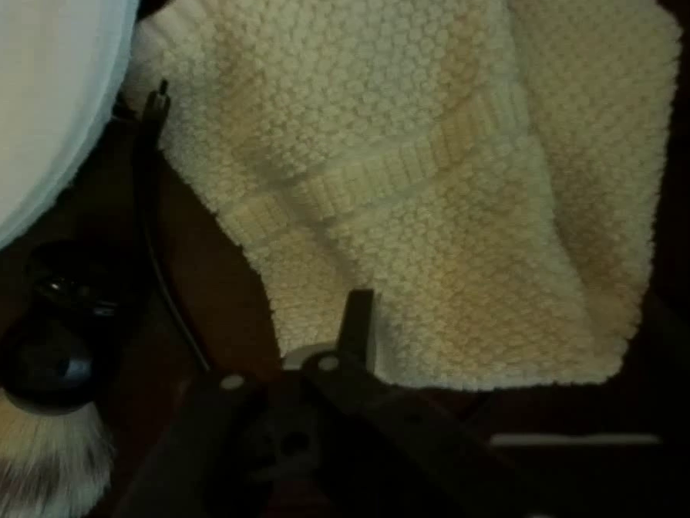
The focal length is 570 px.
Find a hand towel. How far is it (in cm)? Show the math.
Location: (412, 186)
Opposite edges: (179, 177), (661, 177)
Size in pixels = 661 - 179 = 482 px
Actual size ≈ 15.3 cm
Distance from the camera = focal length * actual size / size in pixels = 570 * 15.3 / 482 = 18.1 cm
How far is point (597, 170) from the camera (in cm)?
16.2
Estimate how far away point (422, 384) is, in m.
0.178
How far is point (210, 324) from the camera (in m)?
0.230
